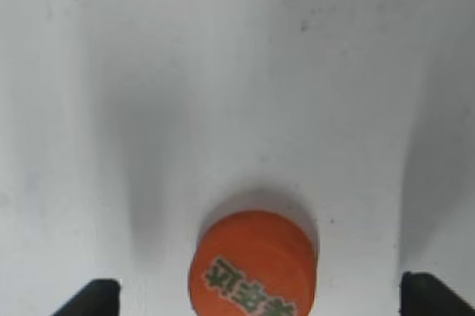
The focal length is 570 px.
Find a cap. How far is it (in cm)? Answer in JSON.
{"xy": [253, 276], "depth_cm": 12.4}
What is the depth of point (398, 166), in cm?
12.3
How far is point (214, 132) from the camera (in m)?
0.123
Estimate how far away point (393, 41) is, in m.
0.113
